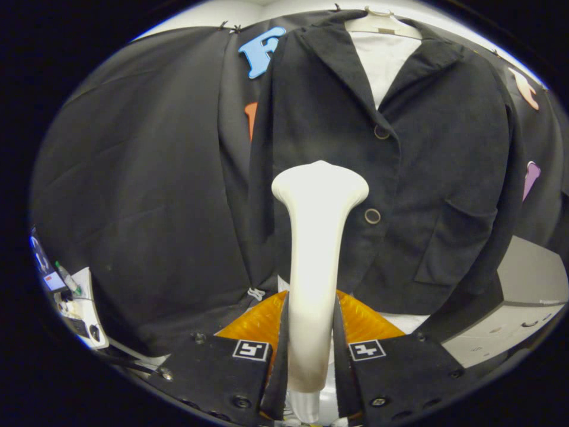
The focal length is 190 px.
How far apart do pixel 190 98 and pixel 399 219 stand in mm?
869

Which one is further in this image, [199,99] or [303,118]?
[199,99]

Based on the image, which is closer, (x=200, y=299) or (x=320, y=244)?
(x=320, y=244)

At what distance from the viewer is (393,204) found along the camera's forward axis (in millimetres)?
207

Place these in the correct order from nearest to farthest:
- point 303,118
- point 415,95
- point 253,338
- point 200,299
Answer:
1. point 253,338
2. point 415,95
3. point 303,118
4. point 200,299

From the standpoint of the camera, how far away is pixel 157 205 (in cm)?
67.0

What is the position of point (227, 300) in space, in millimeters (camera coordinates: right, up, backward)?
(-444, -719, -1214)

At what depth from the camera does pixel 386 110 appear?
0.18 metres

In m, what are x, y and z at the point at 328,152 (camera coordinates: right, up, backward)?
(0.057, 0.096, -0.242)

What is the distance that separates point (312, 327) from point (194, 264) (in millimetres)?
991

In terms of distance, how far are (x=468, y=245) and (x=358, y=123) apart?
0.25 meters

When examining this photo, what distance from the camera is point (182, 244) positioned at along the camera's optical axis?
0.83 m

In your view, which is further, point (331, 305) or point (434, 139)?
point (434, 139)

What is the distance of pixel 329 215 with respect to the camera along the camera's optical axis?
13.6 cm

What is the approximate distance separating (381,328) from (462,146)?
23.4 centimetres

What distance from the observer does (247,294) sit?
1.39 metres

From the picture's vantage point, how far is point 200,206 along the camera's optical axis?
0.85 metres

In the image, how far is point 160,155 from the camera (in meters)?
0.60

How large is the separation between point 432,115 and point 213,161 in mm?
859

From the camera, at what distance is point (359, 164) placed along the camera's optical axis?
22.1cm

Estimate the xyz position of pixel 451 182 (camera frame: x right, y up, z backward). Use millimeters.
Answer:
(191, 43, -156)

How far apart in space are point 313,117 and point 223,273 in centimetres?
113.8

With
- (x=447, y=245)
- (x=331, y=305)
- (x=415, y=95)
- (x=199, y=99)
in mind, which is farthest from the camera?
(x=199, y=99)
